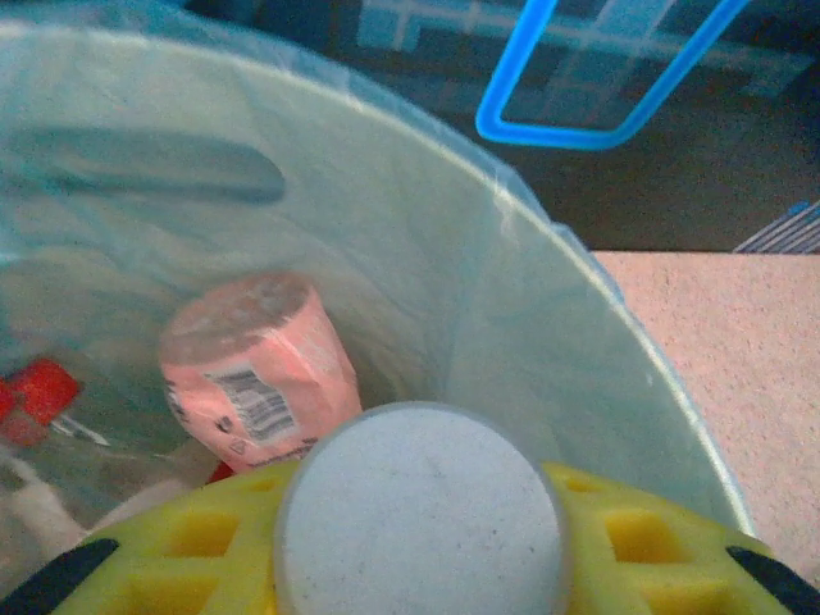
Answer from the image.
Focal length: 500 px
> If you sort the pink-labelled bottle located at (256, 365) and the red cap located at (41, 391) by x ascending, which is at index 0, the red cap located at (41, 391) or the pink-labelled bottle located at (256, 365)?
the red cap
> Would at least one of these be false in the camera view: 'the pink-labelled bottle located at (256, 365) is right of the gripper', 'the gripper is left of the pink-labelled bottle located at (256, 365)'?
yes
